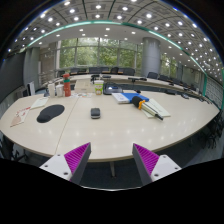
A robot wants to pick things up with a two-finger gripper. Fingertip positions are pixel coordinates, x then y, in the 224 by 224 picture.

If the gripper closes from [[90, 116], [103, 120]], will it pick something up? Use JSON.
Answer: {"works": false, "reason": "finger_hits_object"}

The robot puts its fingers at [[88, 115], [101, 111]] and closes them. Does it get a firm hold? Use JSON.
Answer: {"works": true}

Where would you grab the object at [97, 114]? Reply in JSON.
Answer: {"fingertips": [[89, 113], [101, 113]]}

